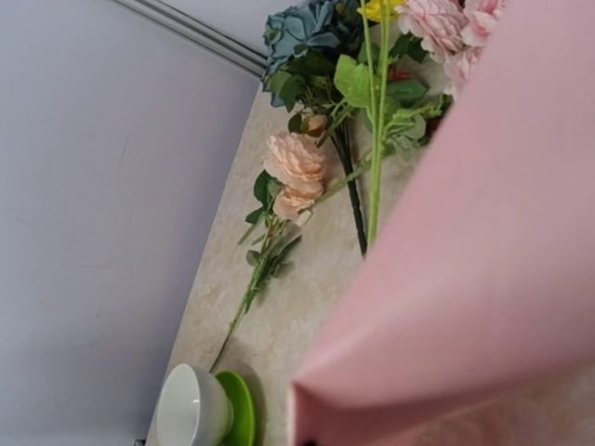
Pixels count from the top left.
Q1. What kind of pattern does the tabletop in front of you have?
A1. It has a mottled, marble-like pattern in beige and cream tones.

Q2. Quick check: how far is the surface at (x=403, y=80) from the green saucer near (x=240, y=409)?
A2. 0.416 meters

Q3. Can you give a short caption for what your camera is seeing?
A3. Artificial flowers and a white cup on a table

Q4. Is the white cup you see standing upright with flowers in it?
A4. No, there are no flowers in the white cup.

